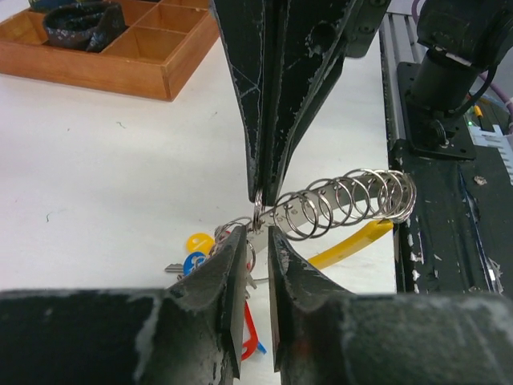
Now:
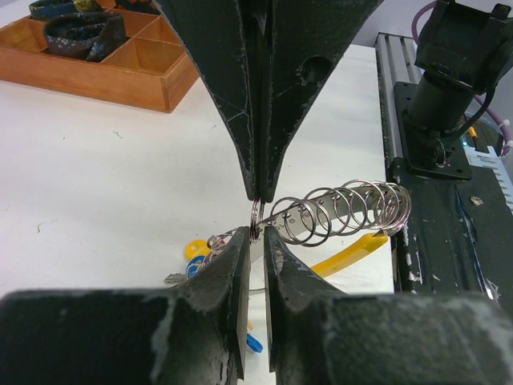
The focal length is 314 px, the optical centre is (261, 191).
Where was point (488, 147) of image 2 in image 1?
[494, 126]
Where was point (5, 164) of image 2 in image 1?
[13, 157]
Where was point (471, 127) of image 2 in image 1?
[476, 107]
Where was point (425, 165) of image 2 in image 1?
[428, 146]
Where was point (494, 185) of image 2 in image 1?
[499, 164]
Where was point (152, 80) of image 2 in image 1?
[152, 69]
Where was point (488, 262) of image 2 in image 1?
[491, 241]
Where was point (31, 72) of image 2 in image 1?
[34, 65]
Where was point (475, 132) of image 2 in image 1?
[481, 112]
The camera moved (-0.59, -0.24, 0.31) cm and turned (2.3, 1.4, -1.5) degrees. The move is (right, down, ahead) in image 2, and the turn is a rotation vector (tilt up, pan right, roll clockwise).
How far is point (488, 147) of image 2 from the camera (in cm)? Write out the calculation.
Match in image 1: (494, 126)
Lens distortion: small
Corrected for the turn = (494, 126) rotated by (-2.3, -1.4, 1.5) degrees = (482, 146)
Parallax in x = 482 - 488 = -6 px, too small to triangulate
Estimated depth ≈ 39.3 cm
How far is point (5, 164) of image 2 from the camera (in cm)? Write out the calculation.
Match in image 1: (13, 157)
Lens distortion: small
Corrected for the turn = (13, 157) rotated by (-2.3, -1.4, 1.5) degrees = (2, 162)
Parallax in x = 2 - 5 = -3 px, too small to triangulate
Estimated depth ≈ 31.7 cm
